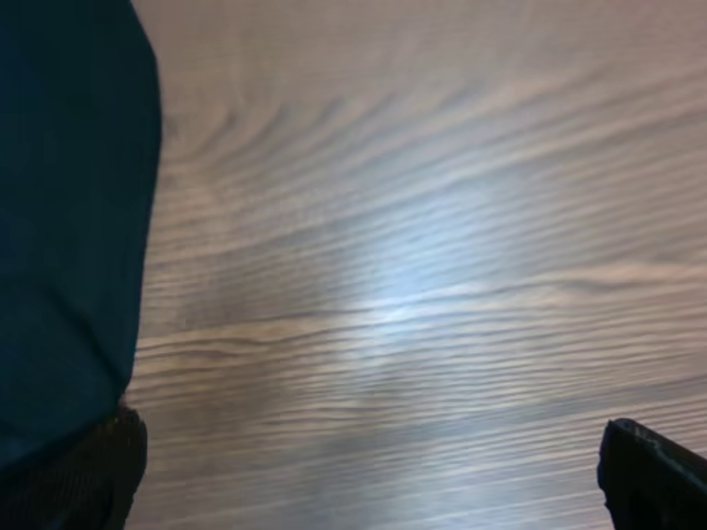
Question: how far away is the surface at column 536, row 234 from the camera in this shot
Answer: 276 mm

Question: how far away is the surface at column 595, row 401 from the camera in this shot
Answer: 267 mm

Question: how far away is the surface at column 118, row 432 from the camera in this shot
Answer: 88 mm

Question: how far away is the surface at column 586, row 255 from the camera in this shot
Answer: 275 mm

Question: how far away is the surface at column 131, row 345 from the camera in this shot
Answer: 263 mm

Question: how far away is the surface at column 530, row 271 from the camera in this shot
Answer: 273 mm

